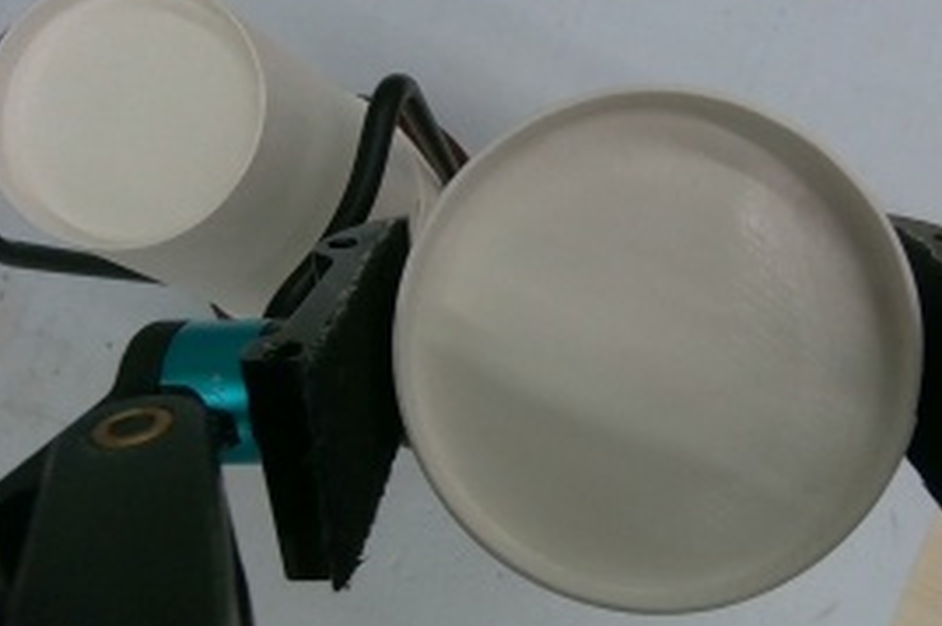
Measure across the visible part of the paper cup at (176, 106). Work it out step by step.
Real size ≈ 5.1 cm
Edges: (102, 256), (225, 8)
Apparent size = √((225 − 102)² + (256 − 8)²) = 277 px
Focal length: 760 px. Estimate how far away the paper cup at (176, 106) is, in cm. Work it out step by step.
Distance = focal length × real size / apparent size = 760 × 5.1 / 277 = 14.0 cm
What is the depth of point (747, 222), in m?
0.09
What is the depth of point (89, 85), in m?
0.14
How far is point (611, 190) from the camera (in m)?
0.09
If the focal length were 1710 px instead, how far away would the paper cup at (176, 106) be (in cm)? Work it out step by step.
Distance = focal length × real size / apparent size = 1710 × 5.1 / 277 = 31.5 cm
